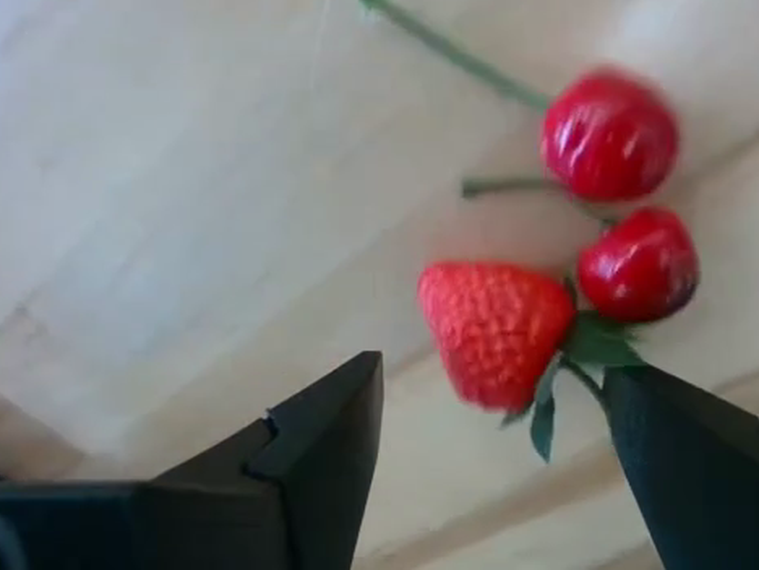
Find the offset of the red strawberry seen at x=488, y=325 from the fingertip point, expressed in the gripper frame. 0.2 cm to the left, 1.3 cm up, 0.4 cm back
